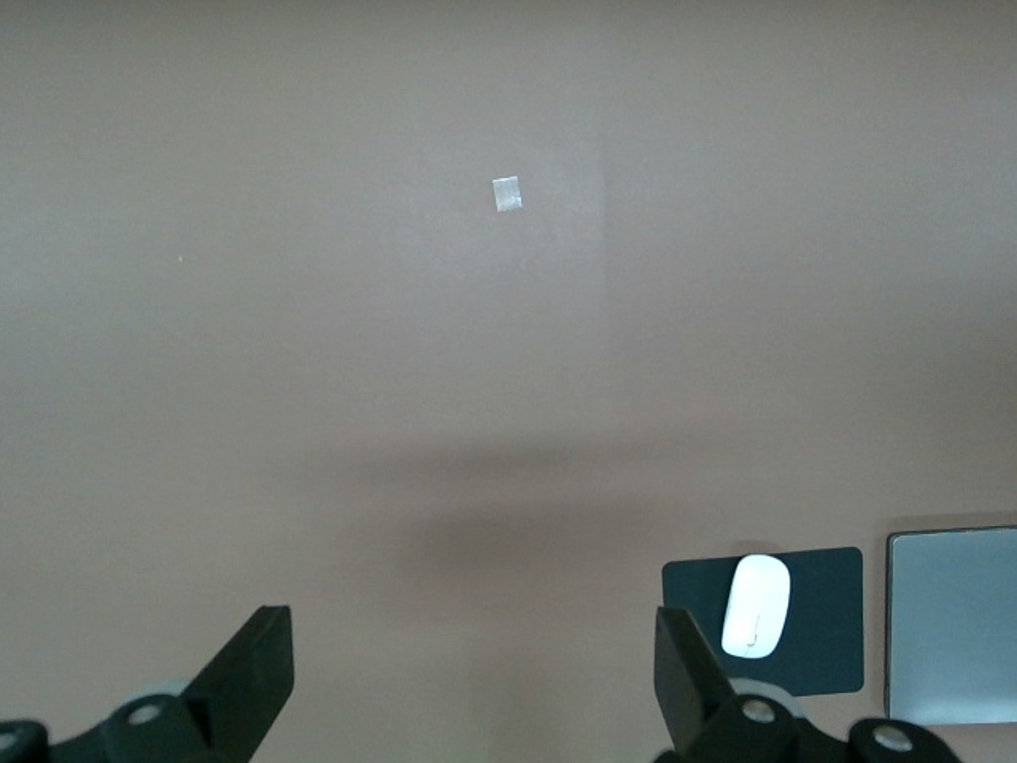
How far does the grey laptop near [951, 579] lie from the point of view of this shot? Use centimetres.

around 62.7 centimetres

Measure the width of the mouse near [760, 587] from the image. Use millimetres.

around 60 millimetres

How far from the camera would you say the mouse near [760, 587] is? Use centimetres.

around 62.1 centimetres

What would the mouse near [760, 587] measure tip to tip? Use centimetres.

around 11.2 centimetres

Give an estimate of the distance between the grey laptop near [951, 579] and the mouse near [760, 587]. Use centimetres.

around 19.9 centimetres

